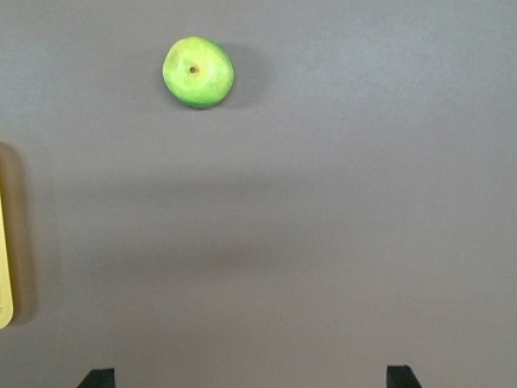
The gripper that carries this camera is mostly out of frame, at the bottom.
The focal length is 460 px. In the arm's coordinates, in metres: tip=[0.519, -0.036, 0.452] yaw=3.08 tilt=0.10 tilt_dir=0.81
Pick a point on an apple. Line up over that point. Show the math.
Apple: at (199, 72)
Spot straight below the gripper: (291, 187)
Gap right in the image ≈ -0.101 m
Gap up in the image ≈ 0.143 m
Image right, in the arm's axes = (cos(yaw), sin(yaw)) = (cos(3.08), sin(3.08)) = (-0.998, 0.062)
Image up, in the arm's axes = (-sin(yaw), cos(yaw)) = (-0.062, -0.998)
Move = gap right × image right + gap up × image up = -0.101 × (-0.998, 0.062) + 0.143 × (-0.062, -0.998) = (0.092, -0.149) m
Goal = tip + move = (0.519, -0.036) + (0.092, -0.149) = (0.611, -0.185) m
Distance to move = √(0.092² + (-0.149)²) = 0.175 m
Already lined up (within 0.02 m)? 0.175 ≥ 0.02, so no
